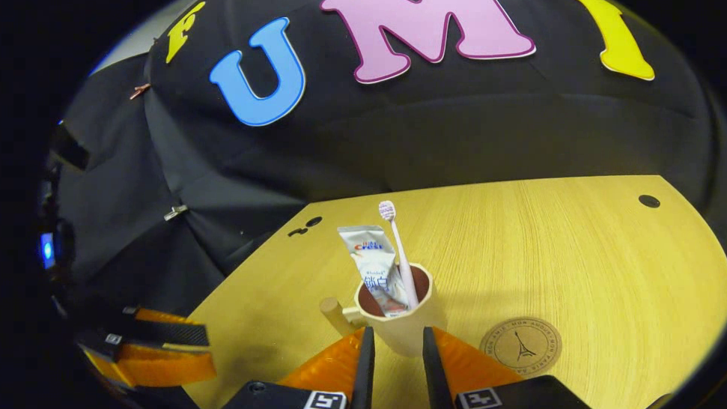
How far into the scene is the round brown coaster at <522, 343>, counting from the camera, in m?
~0.164 m
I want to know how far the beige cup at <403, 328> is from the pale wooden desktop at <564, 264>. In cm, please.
~24.1 cm
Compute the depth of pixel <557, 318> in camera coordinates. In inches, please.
~6.5 in
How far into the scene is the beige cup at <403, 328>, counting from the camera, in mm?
~178 mm
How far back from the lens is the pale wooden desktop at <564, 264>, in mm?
~225 mm
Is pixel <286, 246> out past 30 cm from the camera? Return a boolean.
True
